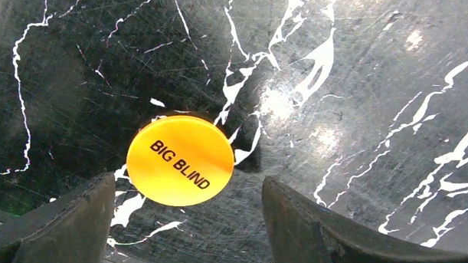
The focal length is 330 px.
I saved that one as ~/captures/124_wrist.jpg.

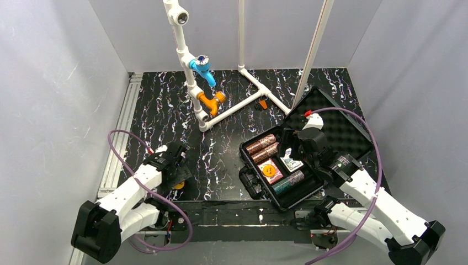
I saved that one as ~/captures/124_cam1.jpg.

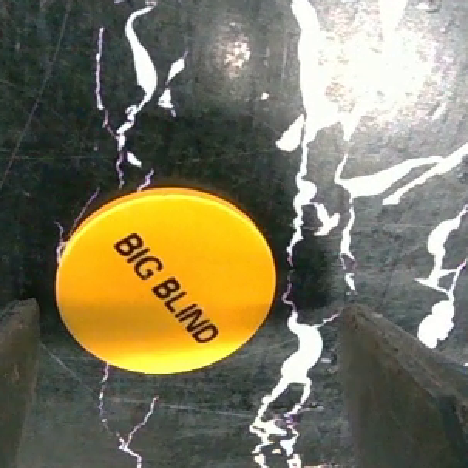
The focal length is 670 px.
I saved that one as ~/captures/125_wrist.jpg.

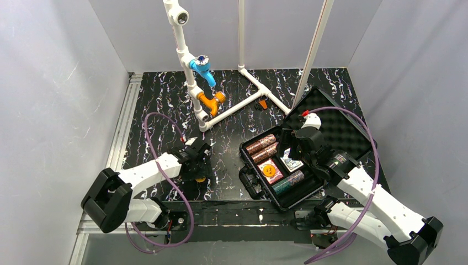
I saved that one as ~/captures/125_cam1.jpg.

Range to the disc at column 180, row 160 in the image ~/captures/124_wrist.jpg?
The depth is 14.7cm.
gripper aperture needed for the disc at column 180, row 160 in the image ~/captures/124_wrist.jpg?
Somewhere near 4.9cm.
